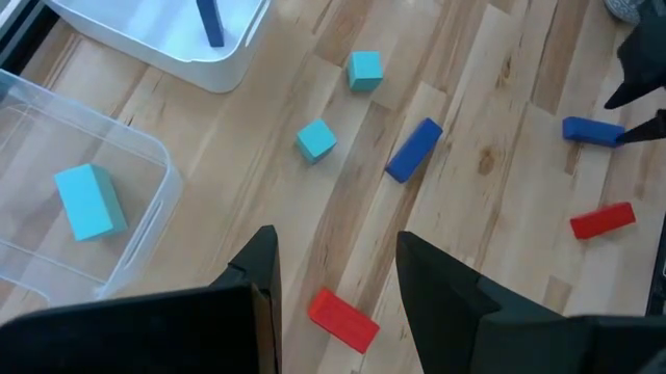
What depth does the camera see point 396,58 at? 395mm
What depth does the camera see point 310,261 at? 342mm
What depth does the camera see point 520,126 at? 411mm
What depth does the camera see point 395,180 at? 367mm
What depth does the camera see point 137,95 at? 335mm
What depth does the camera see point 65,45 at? 330mm
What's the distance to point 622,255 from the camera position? 408mm
